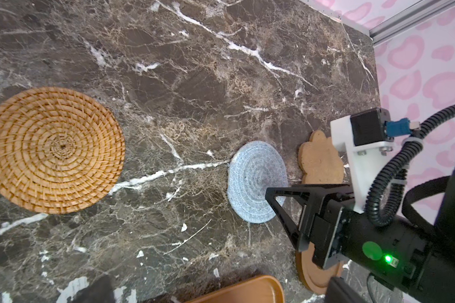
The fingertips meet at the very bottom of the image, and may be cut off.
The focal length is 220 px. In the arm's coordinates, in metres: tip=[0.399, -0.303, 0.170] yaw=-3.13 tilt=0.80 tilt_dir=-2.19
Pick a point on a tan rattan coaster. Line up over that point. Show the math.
Tan rattan coaster: pixel (53, 139)
Where the gripper would land: (135, 237)
Offset right in the picture ~ -0.075 m
Offset up in the picture ~ 0.087 m
Picture right, in the arm's axes = (cos(yaw), sin(yaw)) = (cos(-3.13), sin(-3.13)) = (-1.000, -0.012)
Picture up, in the arm's axes = (-sin(yaw), cos(yaw)) = (0.012, -1.000)
Move = offset right * picture right + offset up * picture up = -0.075 * (-1.000, -0.012) + 0.087 * (0.012, -1.000) = (0.076, -0.086) m
New position = tip + move = (0.399, -0.303) + (0.076, -0.086) = (0.475, -0.389) m
Length of the move = sqrt(0.076**2 + (-0.086)**2) = 0.115 m
Lined up already (within 0.02 m)? 0.115 >= 0.02, so no
